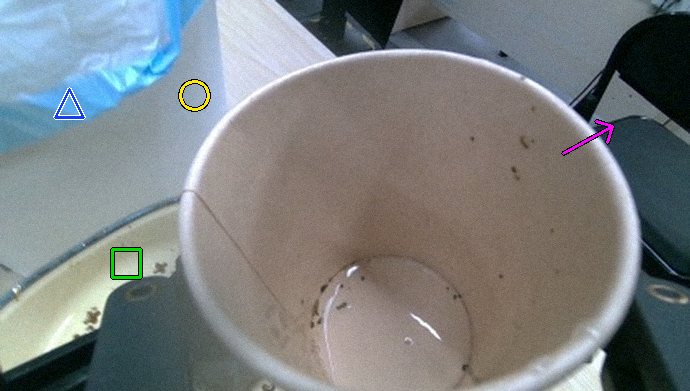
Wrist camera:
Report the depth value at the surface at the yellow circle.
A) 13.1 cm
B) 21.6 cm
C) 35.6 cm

B) 21.6 cm

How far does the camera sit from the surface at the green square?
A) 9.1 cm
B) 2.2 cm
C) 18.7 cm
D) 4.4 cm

C) 18.7 cm

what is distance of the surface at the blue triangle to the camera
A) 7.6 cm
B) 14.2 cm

B) 14.2 cm

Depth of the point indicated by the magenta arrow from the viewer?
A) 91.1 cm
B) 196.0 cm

A) 91.1 cm

